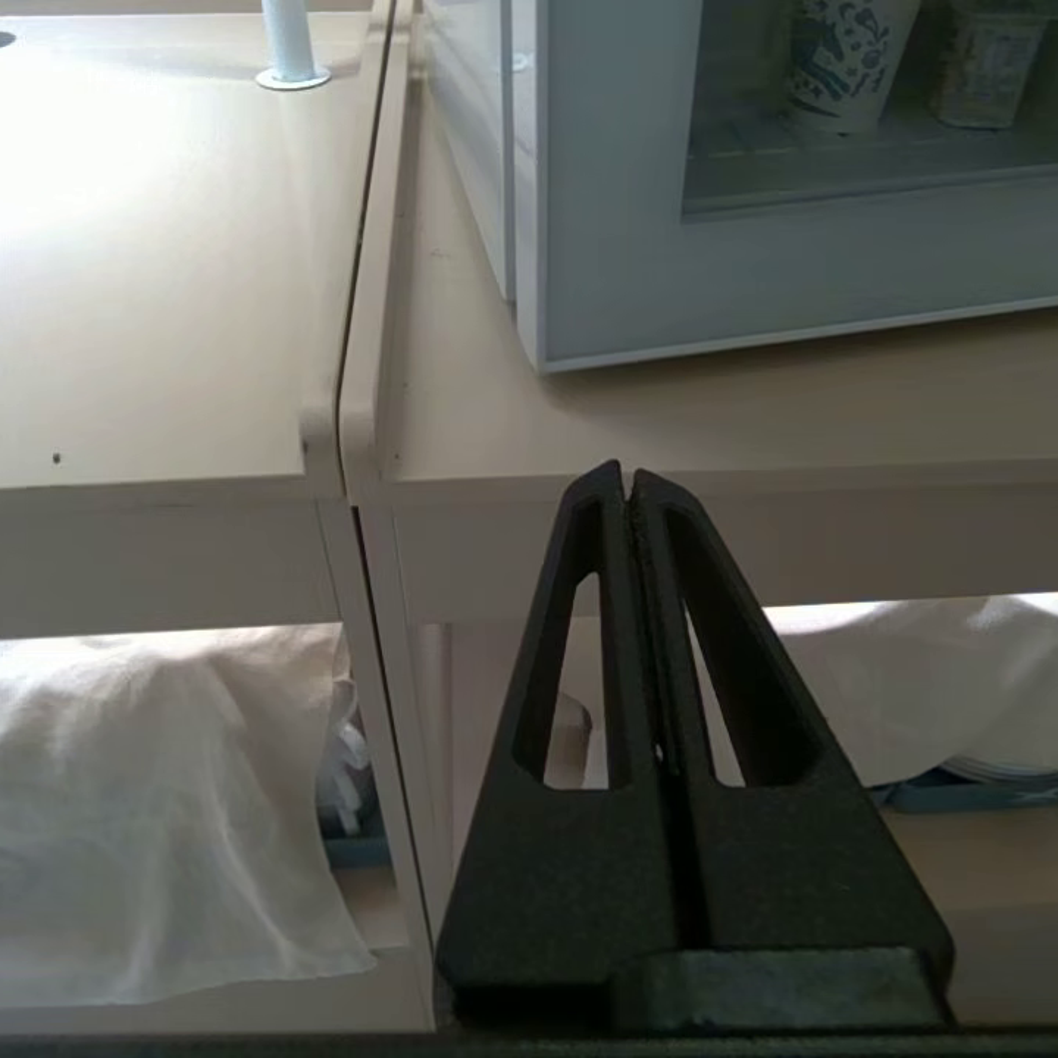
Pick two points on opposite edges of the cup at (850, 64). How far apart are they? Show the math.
Real size ≈ 5.4 cm
Endpoints: (792, 61), (897, 68)
Size in pixels = √((897 − 792)² + (68 − 61)²) = 105 px
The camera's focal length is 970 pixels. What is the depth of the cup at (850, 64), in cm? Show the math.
Depth = focal length × real size ÷ size in pixels = 970 × 5.4 ÷ 105 = 49.9 cm
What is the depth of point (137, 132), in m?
0.65
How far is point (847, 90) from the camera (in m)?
0.51
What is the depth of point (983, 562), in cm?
46.5
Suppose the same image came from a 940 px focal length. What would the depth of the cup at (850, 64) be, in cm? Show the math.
Depth = focal length × real size ÷ size in pixels = 940 × 5.4 ÷ 105 = 48.3 cm
